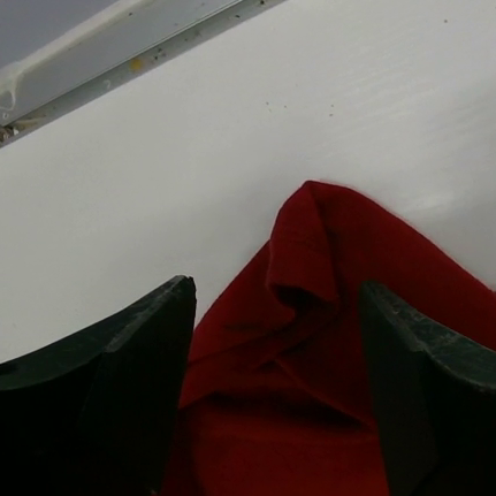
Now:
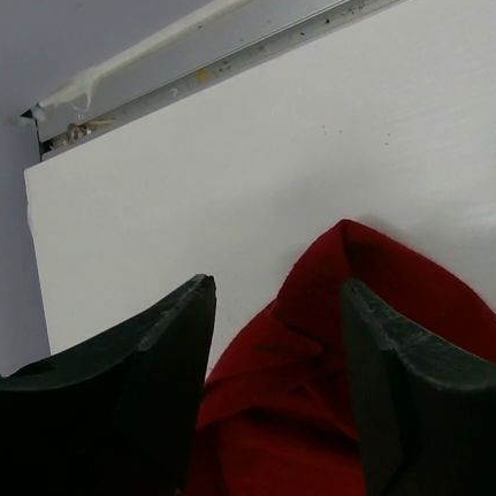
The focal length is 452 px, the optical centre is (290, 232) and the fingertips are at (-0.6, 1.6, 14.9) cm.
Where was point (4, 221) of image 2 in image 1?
out of view
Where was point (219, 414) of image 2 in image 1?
[183, 400]
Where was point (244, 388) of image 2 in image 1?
[208, 372]
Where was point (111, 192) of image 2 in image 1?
[46, 192]
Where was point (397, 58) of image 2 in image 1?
[334, 32]
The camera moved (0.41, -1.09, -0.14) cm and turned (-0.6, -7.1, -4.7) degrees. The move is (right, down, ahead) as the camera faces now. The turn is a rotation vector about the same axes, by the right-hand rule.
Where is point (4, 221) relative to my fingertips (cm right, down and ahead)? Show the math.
Match in image 1: out of view, so can't triangulate
Depth by eye ~ 29.7 cm
Right of the camera ~ -19.1 cm
Down from the camera ~ -0.7 cm
Offset = (right, down, depth) - fingertips = (-19.1, -0.7, 29.7) - (-0.6, 1.6, 14.9) = (-18.5, -2.3, 14.8) cm
Between the fingers? no
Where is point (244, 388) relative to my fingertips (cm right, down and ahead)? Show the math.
Match in image 1: (208, 372)
Lens distortion: small
Without the rotation = (208, 372) rotated by (0.6, 7.1, 4.7) degrees = (254, 360)
Shift in y = 360 - 388 = -28 px
Pixels from centre = 360 - 232 = 128 px
Depth = (focal length * move down - pixels from centre * move ahead) / shift = (452 * (-1.09) - 128 * (-0.14)) / (-28) = (-492.68 - (-17.92)) / (-28) = -474.76 / (-28) = 17.0 cm
Right of the camera = (x - centre x) * depth / focal length = (244 - 290) * 17.0 / 452 = -1.7 cm
Down from the camera = (y - centre y) * depth / focal length = (388 - 232) * 17.0 / 452 = 5.9 cm
Offset = (right, down, depth) - fingertips = (-1.7, 5.9, 17.0) - (-0.6, 1.6, 14.9) = (-1.1, 4.3, 2.1) cm
Between the fingers? no
